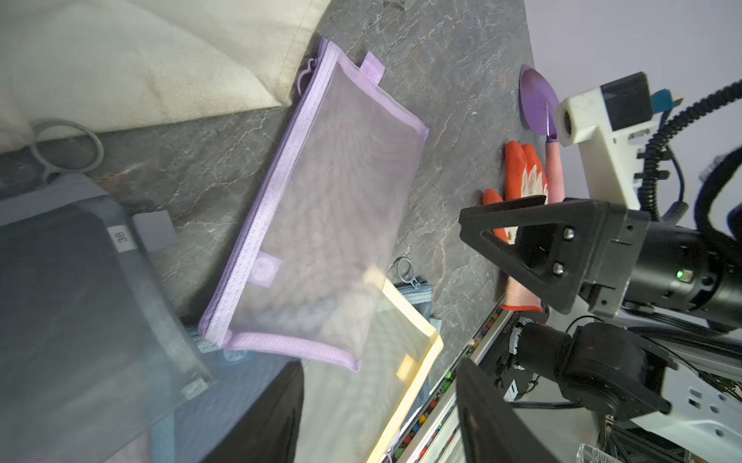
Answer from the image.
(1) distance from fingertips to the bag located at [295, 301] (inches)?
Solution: 4.7
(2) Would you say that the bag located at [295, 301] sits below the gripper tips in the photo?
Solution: no
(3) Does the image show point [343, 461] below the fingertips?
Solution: yes
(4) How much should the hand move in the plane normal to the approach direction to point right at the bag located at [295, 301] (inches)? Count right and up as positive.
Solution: -2.4, -1.9
